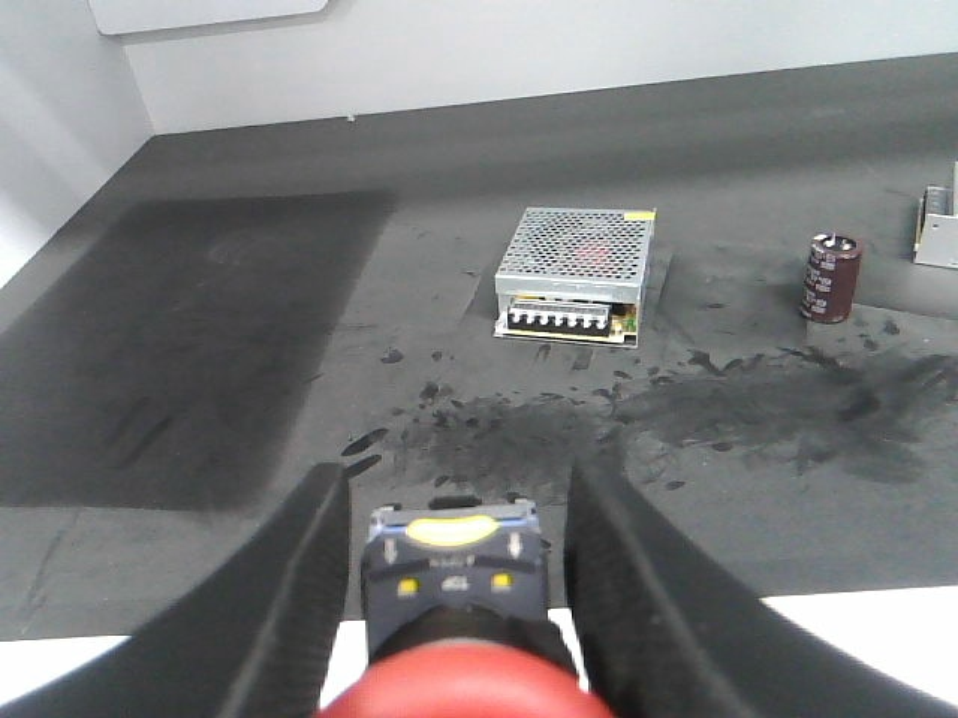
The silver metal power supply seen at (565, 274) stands 41 mm high.
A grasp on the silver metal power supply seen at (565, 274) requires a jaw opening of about 98 mm.
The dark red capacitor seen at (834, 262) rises 51 mm from the tabletop.
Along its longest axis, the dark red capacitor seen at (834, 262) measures 56 mm.
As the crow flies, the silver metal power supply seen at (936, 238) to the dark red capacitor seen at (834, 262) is 115 mm.
